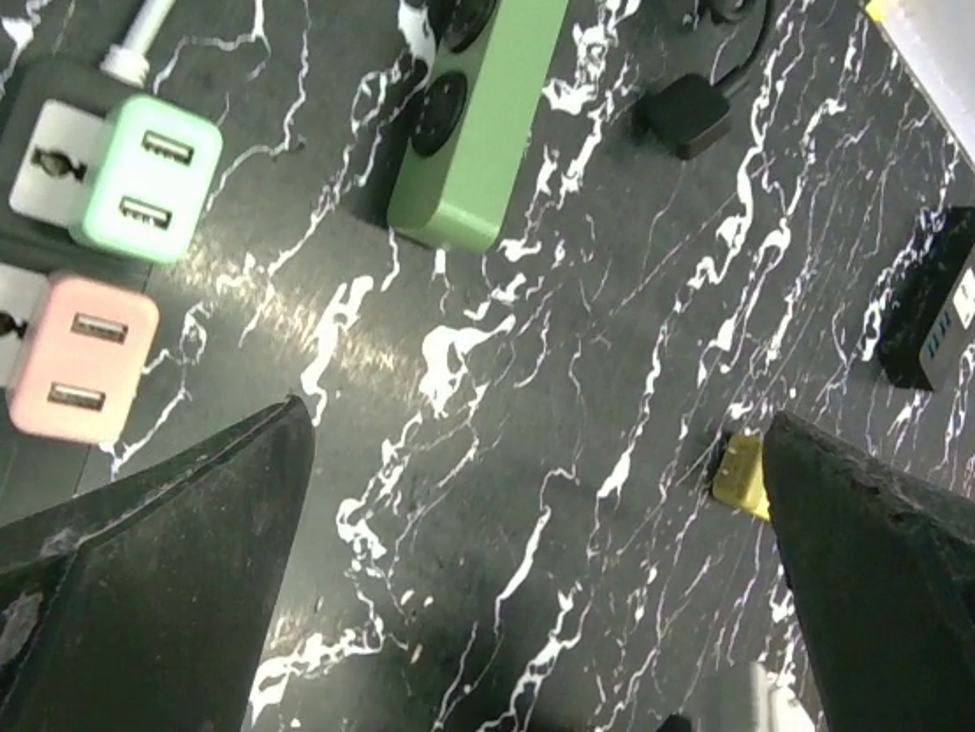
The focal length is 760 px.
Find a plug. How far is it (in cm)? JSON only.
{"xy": [148, 182], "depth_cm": 19.4}
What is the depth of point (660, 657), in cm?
43.9
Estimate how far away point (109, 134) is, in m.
0.191
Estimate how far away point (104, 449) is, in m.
0.260
